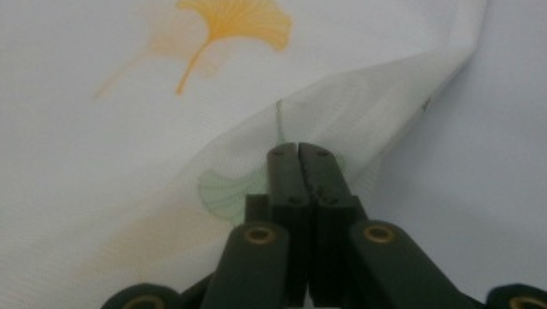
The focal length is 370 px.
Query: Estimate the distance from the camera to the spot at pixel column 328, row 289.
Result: 0.079 m
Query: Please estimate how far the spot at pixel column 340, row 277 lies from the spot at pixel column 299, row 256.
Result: 0.009 m
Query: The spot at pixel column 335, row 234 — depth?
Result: 0.079 m
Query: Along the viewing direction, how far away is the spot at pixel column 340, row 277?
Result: 0.078 m
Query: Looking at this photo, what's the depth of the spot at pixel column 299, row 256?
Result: 0.081 m
